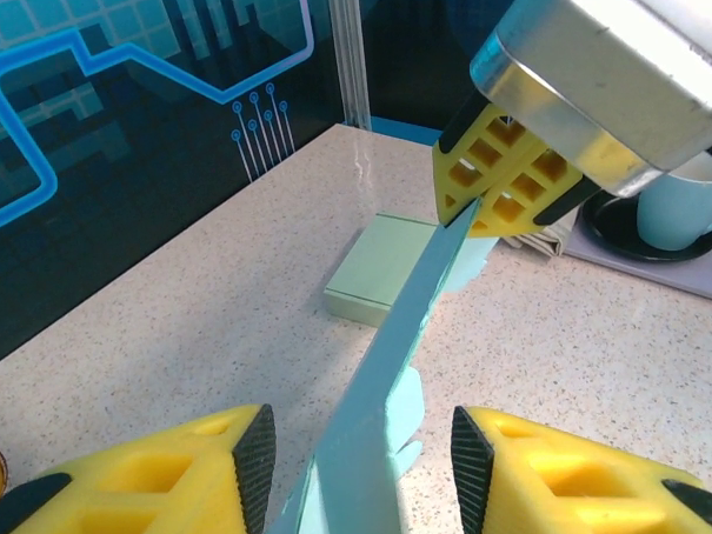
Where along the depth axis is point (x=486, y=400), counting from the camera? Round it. It's about 17in away.
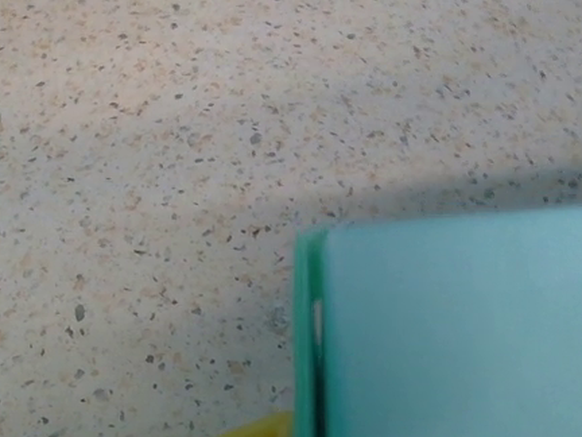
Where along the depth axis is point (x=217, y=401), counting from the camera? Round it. It's about 6in away.
